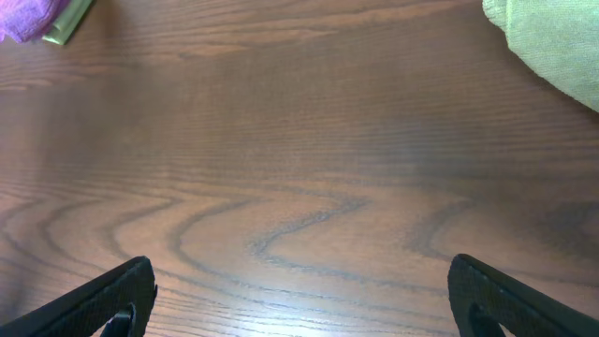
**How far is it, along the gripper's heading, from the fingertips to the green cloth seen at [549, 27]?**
7 in

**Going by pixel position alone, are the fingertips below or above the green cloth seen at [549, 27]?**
below

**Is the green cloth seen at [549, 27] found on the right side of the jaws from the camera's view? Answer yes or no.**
yes

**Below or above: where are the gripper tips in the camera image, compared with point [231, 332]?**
above

